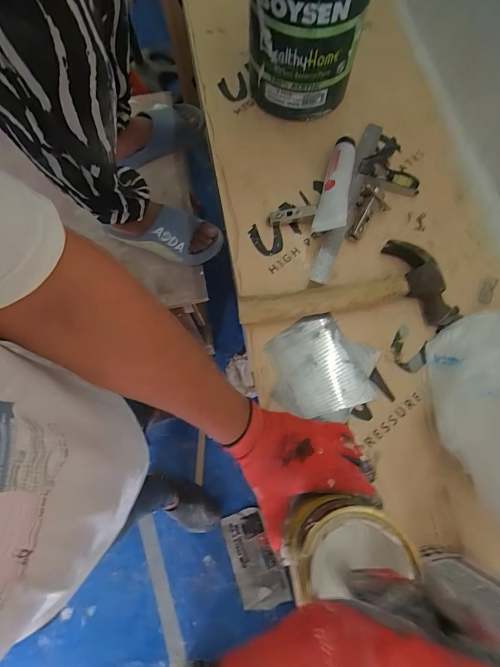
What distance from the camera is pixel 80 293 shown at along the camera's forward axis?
24.6 cm

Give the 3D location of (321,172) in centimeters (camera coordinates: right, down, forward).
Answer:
(11.3, -25.5, 56.4)

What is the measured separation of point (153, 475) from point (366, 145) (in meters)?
1.154

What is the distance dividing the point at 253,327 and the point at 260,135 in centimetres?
34.8

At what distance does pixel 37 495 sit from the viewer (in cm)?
25.7

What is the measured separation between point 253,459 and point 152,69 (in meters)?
2.300

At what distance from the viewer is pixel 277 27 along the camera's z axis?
47.2 centimetres

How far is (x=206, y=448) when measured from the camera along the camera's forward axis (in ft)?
4.086

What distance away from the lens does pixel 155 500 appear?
3.545 ft

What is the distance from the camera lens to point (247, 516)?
1.208m

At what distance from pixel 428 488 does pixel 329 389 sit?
0.162 meters

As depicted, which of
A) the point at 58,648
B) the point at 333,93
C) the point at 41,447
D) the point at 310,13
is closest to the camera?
the point at 41,447

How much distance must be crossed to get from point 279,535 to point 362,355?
0.795 ft

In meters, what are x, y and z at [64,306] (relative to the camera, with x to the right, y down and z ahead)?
(-0.127, -0.018, 0.245)

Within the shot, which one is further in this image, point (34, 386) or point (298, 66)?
point (298, 66)

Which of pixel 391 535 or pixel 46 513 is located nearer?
pixel 46 513

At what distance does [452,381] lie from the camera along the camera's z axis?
1.388 feet

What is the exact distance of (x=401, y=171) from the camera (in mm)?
564

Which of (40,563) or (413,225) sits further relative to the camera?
(413,225)

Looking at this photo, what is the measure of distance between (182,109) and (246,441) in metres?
0.875

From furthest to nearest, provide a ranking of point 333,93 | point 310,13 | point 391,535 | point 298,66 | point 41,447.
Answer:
1. point 333,93
2. point 298,66
3. point 310,13
4. point 391,535
5. point 41,447

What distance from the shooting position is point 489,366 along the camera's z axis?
40.6cm

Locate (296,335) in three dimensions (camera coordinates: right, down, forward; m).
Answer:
(0.065, 0.003, 0.497)
